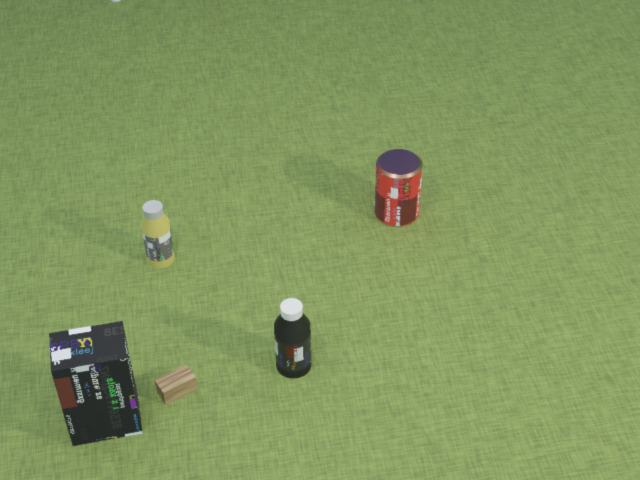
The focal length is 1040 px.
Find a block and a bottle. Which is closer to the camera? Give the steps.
Block: pixel (176, 384), depth ≈ 143.5 cm
Bottle: pixel (157, 235), depth ≈ 159.3 cm
Compare the depths: 143.5 < 159.3
Answer: block
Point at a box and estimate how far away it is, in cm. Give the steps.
Pixel: (95, 383)
Edges: (56, 390), (133, 376)
Size in pixels = √((133 - 56)² + (390 - 376)²) = 78 px
Real size ≈ 9.7 cm
Depth = focal length × real size / size in pixels = 1040 × 9.7 / 78 = 129.3 cm
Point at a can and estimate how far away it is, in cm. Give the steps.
Pixel: (397, 187)
Edges: (395, 226), (400, 149)
Size in pixels = √((400 - 395)² + (226 - 149)²) = 77 px
Real size ≈ 12.6 cm
Depth = focal length × real size / size in pixels = 1040 × 12.6 / 77 = 170.2 cm
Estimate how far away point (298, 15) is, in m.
2.188
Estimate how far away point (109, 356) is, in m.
1.302
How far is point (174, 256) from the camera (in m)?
1.658
